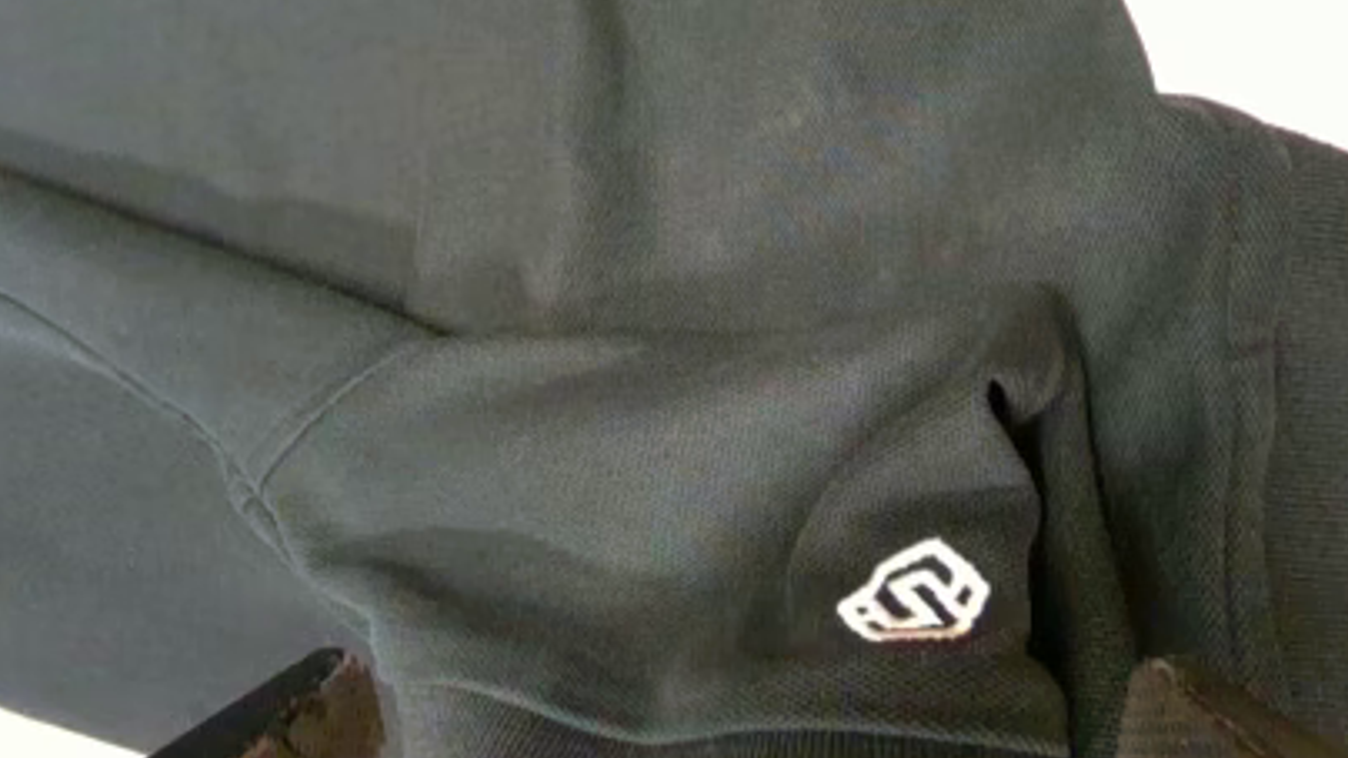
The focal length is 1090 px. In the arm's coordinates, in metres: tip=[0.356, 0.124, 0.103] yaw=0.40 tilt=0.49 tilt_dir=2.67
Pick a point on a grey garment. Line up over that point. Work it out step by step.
Grey garment: pixel (568, 48)
Going straight down, the gripper lands at: (923, 501)
Gap right in the image ≈ -0.076 m
Gap up in the image ≈ 0.081 m
Image right, in the arm's axes = (cos(yaw), sin(yaw)) = (cos(0.40), sin(0.40)) = (0.921, 0.389)
Image up, in the arm's axes = (-sin(yaw), cos(yaw)) = (-0.389, 0.921)
Move = gap right × image right + gap up × image up = -0.076 × (0.921, 0.389) + 0.081 × (-0.389, 0.921) = (-0.102, 0.045) m
Goal = tip + move = (0.356, 0.124) + (-0.102, 0.045) = (0.254, 0.169) m
Distance to move = √((-0.102)² + 0.045²) = 0.111 m
Lined up already (within 0.02 m)? 0.111 ≥ 0.02, so no
